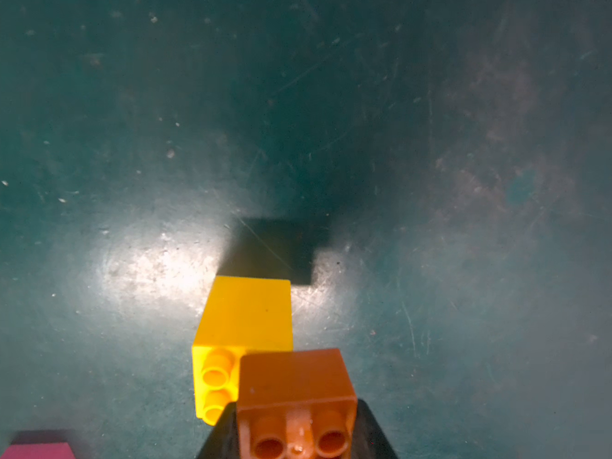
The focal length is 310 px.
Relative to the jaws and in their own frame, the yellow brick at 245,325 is 0.01 meters to the left, 0.02 meters up and 0.02 meters forward.
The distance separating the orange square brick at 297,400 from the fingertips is 0.03 meters.
